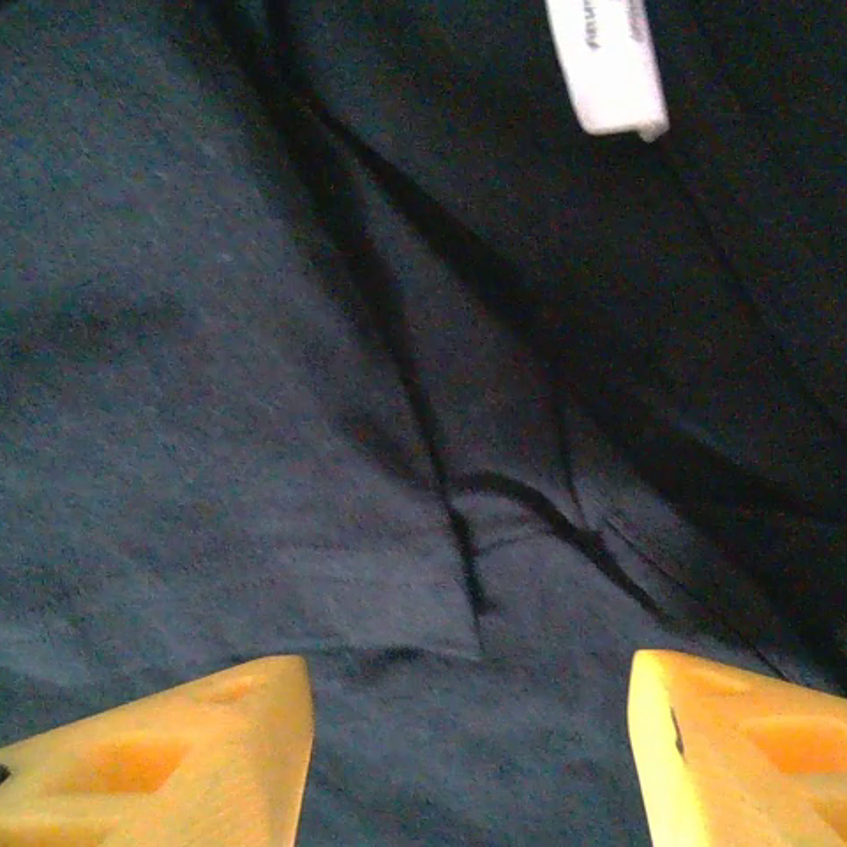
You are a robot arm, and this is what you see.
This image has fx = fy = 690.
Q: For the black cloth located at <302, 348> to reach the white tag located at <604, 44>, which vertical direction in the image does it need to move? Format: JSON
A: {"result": "up"}
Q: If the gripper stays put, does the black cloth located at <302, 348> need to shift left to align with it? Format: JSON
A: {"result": false}
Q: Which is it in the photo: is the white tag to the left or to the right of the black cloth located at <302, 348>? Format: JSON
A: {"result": "right"}
